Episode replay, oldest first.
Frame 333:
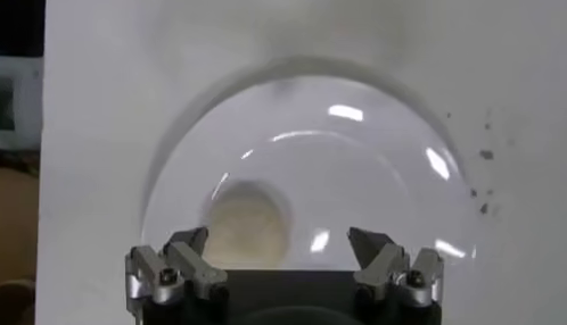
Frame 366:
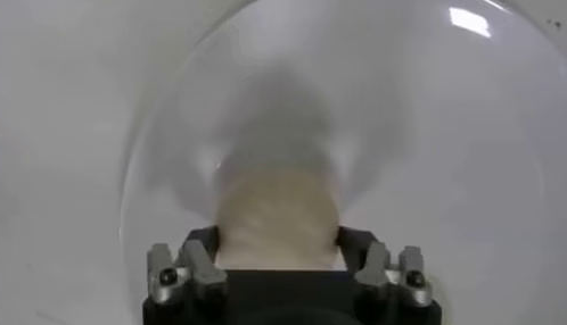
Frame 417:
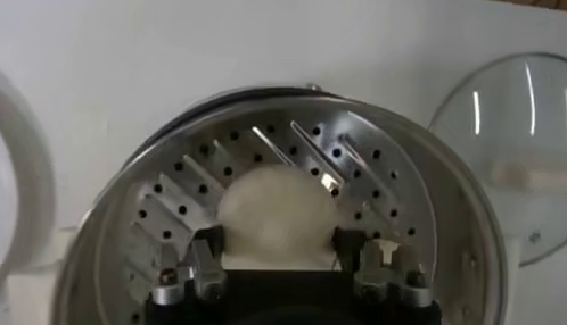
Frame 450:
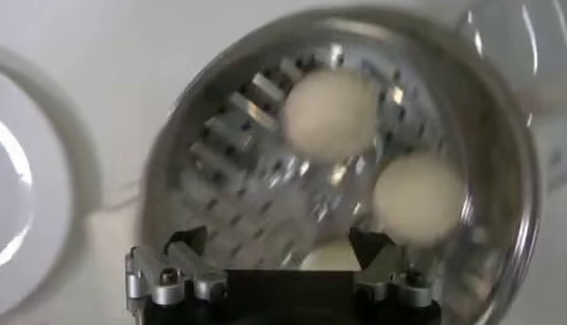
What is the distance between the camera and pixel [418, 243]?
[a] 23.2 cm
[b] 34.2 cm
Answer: [b]
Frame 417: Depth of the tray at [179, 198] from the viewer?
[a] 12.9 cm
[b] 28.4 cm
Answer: [b]
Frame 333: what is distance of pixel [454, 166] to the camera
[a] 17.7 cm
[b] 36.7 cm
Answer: [b]
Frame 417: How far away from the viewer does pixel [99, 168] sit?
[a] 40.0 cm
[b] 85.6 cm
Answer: [a]
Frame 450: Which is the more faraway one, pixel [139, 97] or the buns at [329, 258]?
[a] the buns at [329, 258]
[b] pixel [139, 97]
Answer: [b]
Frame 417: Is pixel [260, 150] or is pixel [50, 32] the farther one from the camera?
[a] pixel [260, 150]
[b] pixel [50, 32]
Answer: [b]
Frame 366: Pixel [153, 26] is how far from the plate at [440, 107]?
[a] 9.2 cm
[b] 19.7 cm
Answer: [b]
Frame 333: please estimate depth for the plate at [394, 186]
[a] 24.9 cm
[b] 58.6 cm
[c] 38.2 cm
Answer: [c]
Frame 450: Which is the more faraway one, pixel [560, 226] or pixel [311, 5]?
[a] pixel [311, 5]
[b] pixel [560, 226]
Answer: [b]
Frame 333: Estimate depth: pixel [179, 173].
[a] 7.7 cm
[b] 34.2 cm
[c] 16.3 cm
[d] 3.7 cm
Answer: [b]
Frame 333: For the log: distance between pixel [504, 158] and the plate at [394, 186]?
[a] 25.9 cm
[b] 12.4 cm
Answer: [b]
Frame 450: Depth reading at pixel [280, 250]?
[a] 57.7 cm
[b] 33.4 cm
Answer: [b]
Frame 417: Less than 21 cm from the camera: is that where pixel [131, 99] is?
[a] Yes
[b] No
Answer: [b]
